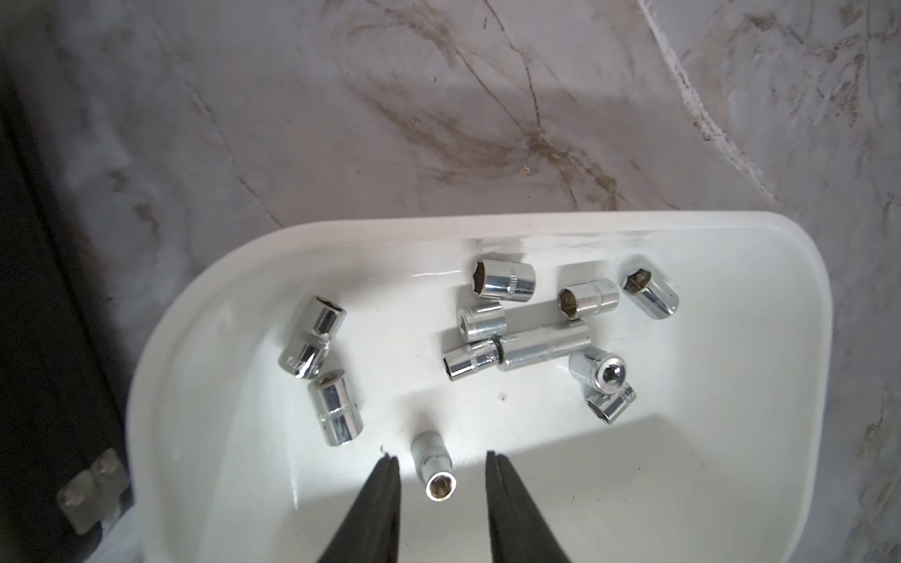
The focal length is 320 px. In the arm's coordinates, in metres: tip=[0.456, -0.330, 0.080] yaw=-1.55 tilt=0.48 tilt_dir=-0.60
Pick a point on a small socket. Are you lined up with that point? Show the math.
Small socket: at (435, 468)
Going straight down, the gripper lands at: (411, 397)
Gap right in the image ≈ 0.007 m
Gap up in the image ≈ -0.022 m
Image right, in the arm's axes = (cos(yaw), sin(yaw)) = (cos(-1.55), sin(-1.55)) = (0.021, -1.000)
Image up, in the arm's axes = (-sin(yaw), cos(yaw)) = (1.000, 0.021)
Move = gap right × image right + gap up × image up = 0.007 × (0.021, -1.000) + (-0.022) × (1.000, 0.021) = (-0.022, -0.007) m
Target = tip + move = (0.456, -0.330) + (-0.022, -0.007) = (0.434, -0.337) m
Distance to move = √((-0.022)² + (-0.007)²) = 0.023 m
Lined up (within 0.02 m)? 0.023 ≥ 0.02, so no
